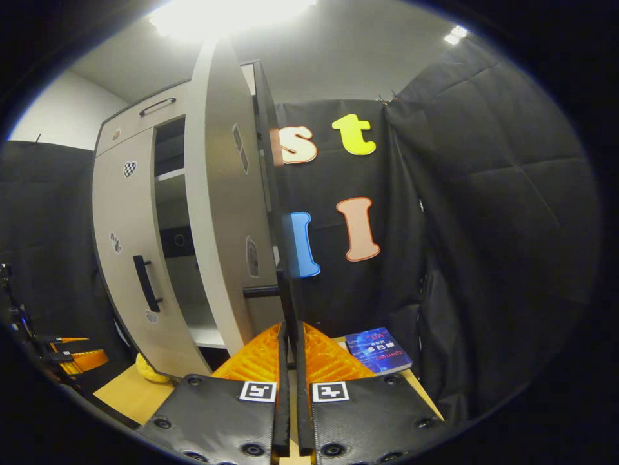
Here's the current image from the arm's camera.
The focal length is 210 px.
**Which is nearer to us in this shot, the point at (380, 244) or the point at (139, 279)?**
The point at (139, 279).

**Let me check the distance from the point at (363, 147) to the point at (380, 244). Report lengths in mm.**
About 531 millimetres.

**Checking: how far is the point at (347, 258) from the point at (363, 297) (mm)?**
About 242 millimetres.

**Depth to the point at (363, 147), please. Report lengths in mm.**
About 903 millimetres.

**is the point at (154, 217) nearer to camera compared to the point at (363, 297)
Return a boolean.**
True

